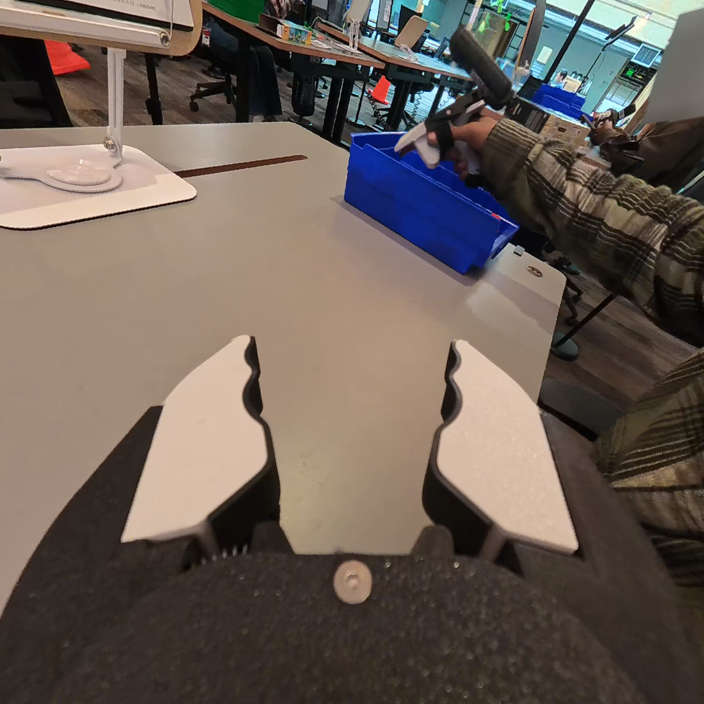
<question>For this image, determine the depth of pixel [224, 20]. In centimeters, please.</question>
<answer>I'd say 206 cm.</answer>
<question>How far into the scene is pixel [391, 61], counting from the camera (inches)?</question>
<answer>The depth is 104 in.</answer>
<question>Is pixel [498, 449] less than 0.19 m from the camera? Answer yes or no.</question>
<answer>yes</answer>
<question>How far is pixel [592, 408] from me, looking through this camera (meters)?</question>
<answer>Pixel [592, 408] sits about 0.47 m away.</answer>
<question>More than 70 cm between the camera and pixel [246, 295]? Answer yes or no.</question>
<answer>no</answer>
